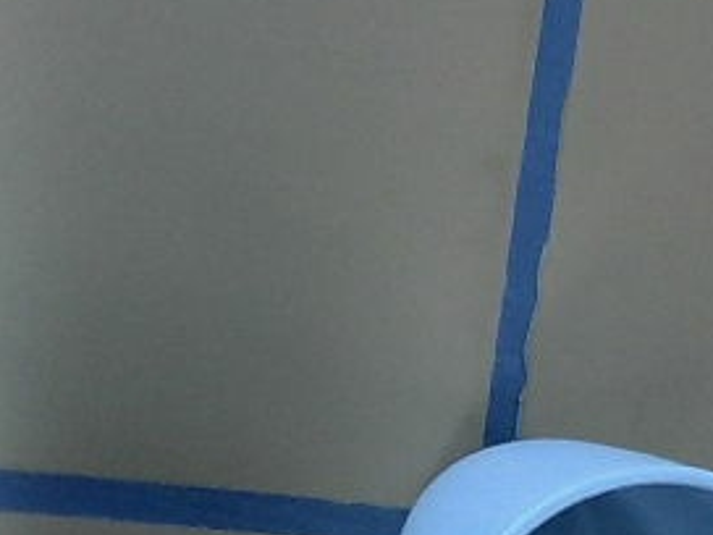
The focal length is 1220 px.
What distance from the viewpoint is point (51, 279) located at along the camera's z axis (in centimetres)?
31.4

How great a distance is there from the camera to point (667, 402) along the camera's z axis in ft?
1.05

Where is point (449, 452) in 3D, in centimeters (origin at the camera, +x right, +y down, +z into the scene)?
(2.4, 4.8, 31.8)

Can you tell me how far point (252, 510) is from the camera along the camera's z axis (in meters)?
0.32

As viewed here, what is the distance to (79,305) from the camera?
315mm

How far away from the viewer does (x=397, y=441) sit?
318mm

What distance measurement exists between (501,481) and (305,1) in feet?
0.44

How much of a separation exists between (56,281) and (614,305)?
14.2 centimetres

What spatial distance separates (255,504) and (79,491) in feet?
0.14

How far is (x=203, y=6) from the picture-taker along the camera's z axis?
12.37 inches

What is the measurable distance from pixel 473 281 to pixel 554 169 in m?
0.04

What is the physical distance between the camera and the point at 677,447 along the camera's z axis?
0.32m

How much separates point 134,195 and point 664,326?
0.14 metres

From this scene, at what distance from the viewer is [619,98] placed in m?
0.32

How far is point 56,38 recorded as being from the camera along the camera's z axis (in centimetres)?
31.3

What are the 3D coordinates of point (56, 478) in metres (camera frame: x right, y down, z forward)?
(-0.073, 0.052, 0.314)

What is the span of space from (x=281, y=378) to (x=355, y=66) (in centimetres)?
8.2

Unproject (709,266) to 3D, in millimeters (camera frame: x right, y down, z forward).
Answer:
(95, 0, 319)
